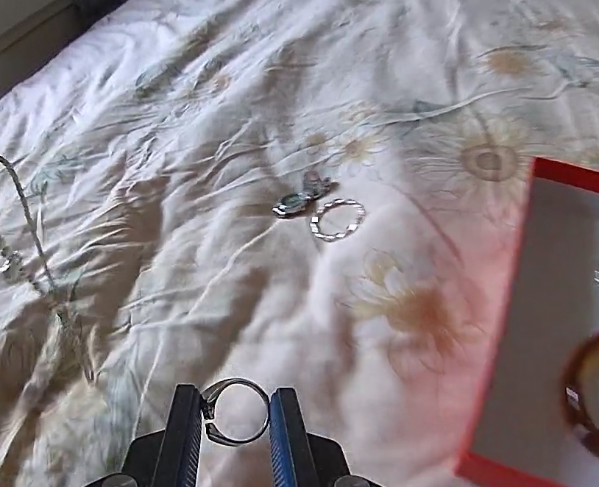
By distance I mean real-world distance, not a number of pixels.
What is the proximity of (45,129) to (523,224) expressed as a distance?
667 mm

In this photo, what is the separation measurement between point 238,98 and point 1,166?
1.288ft

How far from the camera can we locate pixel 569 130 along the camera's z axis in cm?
34.9

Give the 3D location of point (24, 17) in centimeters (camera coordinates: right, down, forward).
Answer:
(-105.9, -95.4, 142.3)

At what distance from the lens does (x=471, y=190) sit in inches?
12.65

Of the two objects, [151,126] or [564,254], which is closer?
[564,254]

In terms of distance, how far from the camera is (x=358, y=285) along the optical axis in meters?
0.28

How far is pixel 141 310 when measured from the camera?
31.7 cm

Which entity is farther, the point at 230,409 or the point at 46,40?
the point at 46,40

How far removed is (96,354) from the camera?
29.6cm

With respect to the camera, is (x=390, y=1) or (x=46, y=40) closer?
(x=390, y=1)

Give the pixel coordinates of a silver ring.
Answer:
[238, 413]

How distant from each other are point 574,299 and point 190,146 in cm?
34.4

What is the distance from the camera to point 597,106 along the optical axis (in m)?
0.37

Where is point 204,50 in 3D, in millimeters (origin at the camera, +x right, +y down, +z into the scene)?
(-145, -317, 681)

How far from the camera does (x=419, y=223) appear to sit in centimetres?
30.3

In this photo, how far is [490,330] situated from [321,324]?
10.3 cm

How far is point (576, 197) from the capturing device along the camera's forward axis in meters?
0.27
